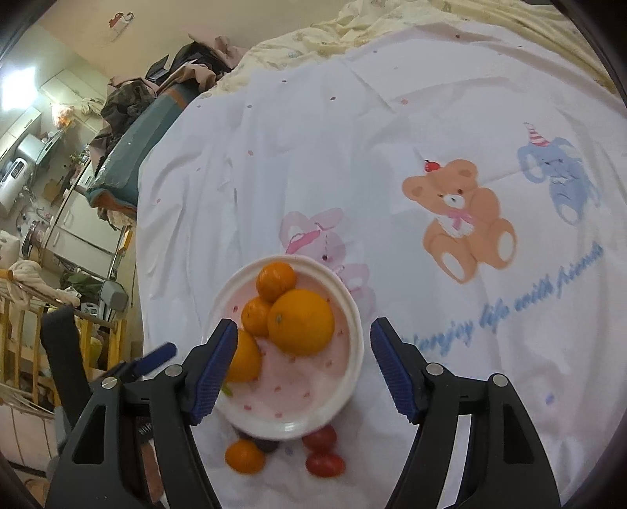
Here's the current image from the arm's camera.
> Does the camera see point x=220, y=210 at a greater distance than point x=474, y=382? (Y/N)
Y
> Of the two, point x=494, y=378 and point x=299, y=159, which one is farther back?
point x=299, y=159
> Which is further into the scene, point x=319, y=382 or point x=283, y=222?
point x=283, y=222
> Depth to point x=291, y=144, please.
35.4 cm
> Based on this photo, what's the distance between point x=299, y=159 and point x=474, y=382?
33.9 cm
